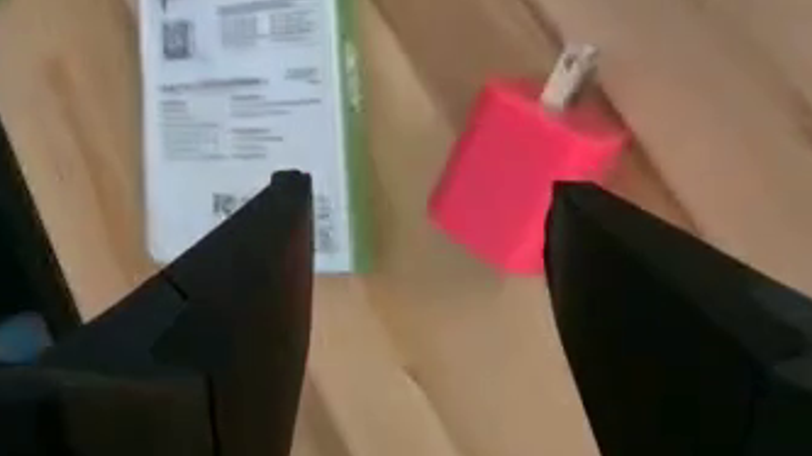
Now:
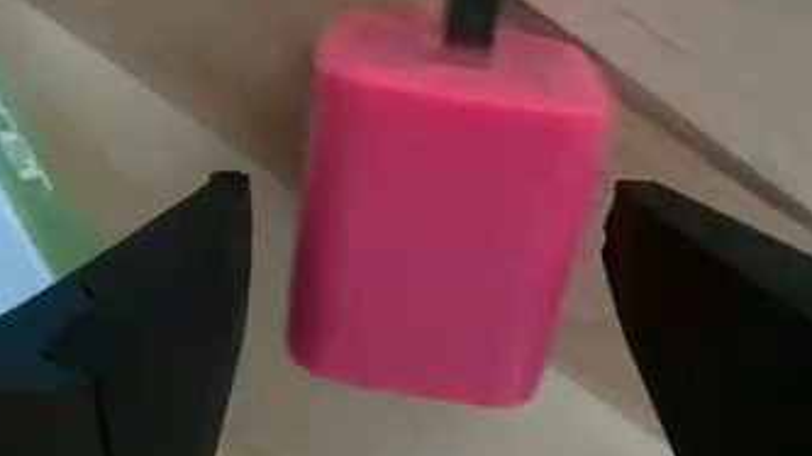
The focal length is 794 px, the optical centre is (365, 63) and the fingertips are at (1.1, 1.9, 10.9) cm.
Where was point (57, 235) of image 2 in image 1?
[351, 134]
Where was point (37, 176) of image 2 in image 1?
[356, 104]
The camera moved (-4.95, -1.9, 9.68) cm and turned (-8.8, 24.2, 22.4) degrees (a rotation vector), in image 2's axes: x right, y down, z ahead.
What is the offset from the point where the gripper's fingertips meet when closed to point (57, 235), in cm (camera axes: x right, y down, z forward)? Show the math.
Same point in image 1: (351, 134)
Lens distortion: small
Without the rotation = (351, 134) rotated by (8.8, -24.2, -22.4) degrees = (8, 84)
Disparity in y = 84 - 235 = -151 px
Pixels from centre = 84 - 63 = 21 px
Depth = (focal length * move down - pixels from centre * move ahead) / disparity = (794 * (-1.9) - 21 * 9.68) / (-151) = (-1508.6 - 203.28) / (-151) = -1711.88 / (-151) = 11.3 cm
Right of the camera = (x - centre x) * depth / focal length = (57 - 365) * 11.3 / 794 = -4.4 cm
Down from the camera = (y - centre y) * depth / focal length = (235 - 63) * 11.3 / 794 = 2.4 cm
Offset = (right, down, depth) - fingertips = (-4.4, 2.4, 11.3) - (1.1, 1.9, 10.9) = (-5.5, 0.5, 0.4) cm
Would the fingertips close on that exact spot? no
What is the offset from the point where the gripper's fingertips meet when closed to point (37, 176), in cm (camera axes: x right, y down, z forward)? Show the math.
Same point in image 1: (356, 104)
Lens distortion: small
Without the rotation = (356, 104) rotated by (8.8, -24.2, -22.4) degrees = (-1, 52)
Disparity in y = 52 - 176 = -124 px
Pixels from centre = 52 - 63 = -11 px
Depth = (focal length * move down - pixels from centre * move ahead) / disparity = (794 * (-1.9) - (-11) * 9.68) / (-124) = (-1508.6 - (-106.48)) / (-124) = -1402.12 / (-124) = 11.3 cm
Right of the camera = (x - centre x) * depth / focal length = (37 - 365) * 11.3 / 794 = -4.7 cm
Down from the camera = (y - centre y) * depth / focal length = (176 - 63) * 11.3 / 794 = 1.6 cm
Offset = (right, down, depth) - fingertips = (-4.7, 1.6, 11.3) - (1.1, 1.9, 10.9) = (-5.8, -0.3, 0.4) cm
Would the fingertips close on that exact spot? no
